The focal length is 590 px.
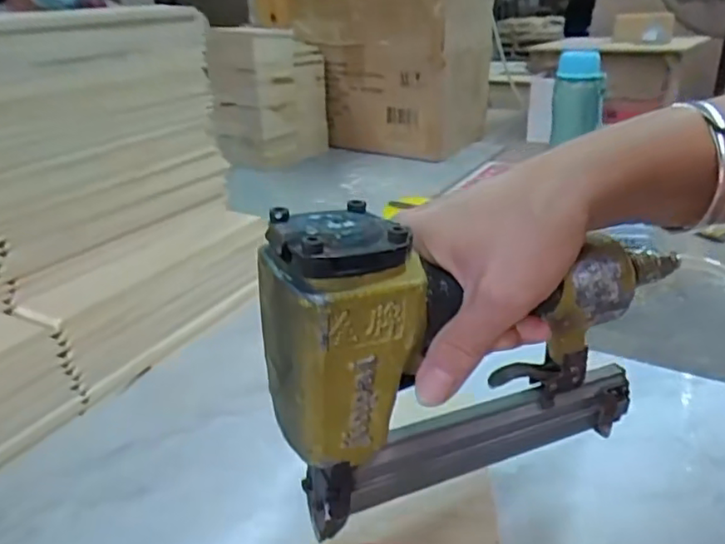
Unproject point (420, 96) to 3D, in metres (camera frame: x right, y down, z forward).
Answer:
(0.115, -0.350, 1.174)

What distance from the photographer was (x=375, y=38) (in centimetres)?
121.4

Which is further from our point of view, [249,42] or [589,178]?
[249,42]

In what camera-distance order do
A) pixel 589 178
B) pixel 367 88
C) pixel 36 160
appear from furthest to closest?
1. pixel 367 88
2. pixel 36 160
3. pixel 589 178

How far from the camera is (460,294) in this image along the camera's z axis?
267mm

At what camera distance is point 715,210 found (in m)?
0.273

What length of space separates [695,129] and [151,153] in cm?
49.7

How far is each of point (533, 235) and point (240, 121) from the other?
1034mm

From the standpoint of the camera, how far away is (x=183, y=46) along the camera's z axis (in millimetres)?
602

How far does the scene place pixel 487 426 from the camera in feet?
1.071

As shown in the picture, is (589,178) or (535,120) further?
(535,120)

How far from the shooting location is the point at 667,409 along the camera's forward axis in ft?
1.642

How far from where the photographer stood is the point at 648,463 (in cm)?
44.1

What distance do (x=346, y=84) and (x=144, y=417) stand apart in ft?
3.142

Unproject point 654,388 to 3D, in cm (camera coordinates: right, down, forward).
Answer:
(26.0, 10.3, 52.3)

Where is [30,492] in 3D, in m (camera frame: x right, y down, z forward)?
(-0.241, 0.160, 0.428)

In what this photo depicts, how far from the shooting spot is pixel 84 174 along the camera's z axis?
543mm

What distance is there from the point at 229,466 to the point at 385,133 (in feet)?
3.135

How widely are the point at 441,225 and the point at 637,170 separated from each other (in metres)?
0.091

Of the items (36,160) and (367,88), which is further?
(367,88)

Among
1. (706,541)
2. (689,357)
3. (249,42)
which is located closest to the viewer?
(706,541)

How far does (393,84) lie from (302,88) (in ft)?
0.625

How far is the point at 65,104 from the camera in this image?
51.1cm
